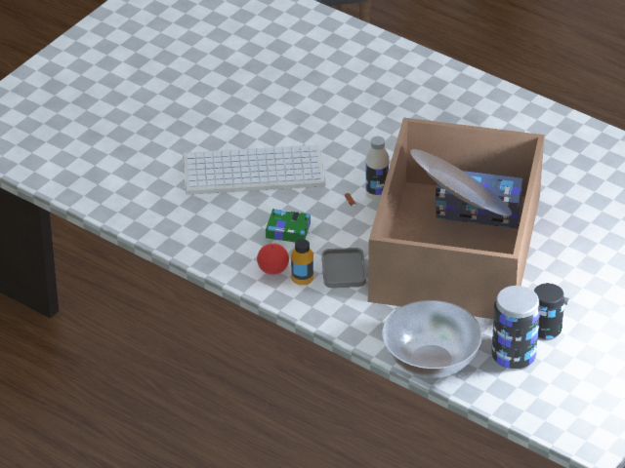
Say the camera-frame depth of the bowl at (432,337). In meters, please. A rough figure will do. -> 5.0
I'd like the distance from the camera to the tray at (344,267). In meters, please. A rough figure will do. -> 5.2
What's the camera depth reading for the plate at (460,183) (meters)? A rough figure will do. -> 5.2
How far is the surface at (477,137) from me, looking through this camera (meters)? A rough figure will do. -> 5.3
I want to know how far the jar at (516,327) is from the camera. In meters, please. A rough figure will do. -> 4.9
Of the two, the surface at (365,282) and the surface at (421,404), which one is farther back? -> surface at (421,404)
